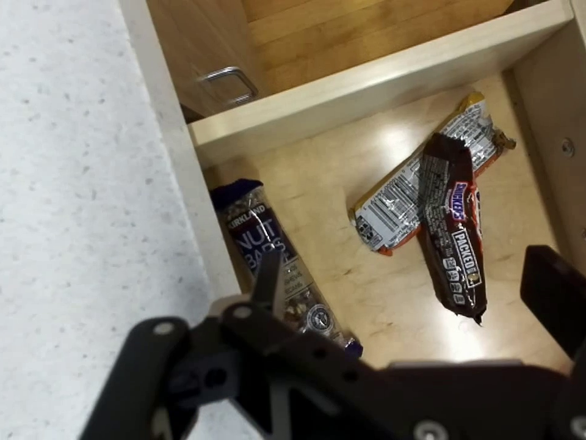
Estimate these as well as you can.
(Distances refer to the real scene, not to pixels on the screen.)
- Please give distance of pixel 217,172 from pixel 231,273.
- 14.3 cm or so.
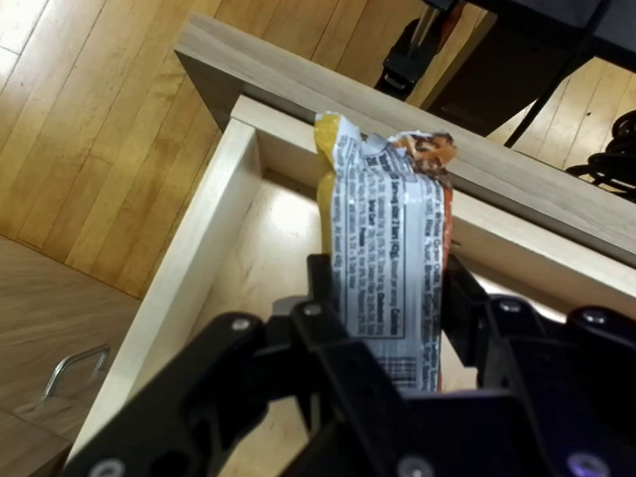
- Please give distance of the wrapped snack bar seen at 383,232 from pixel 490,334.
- 4.6 cm or so.
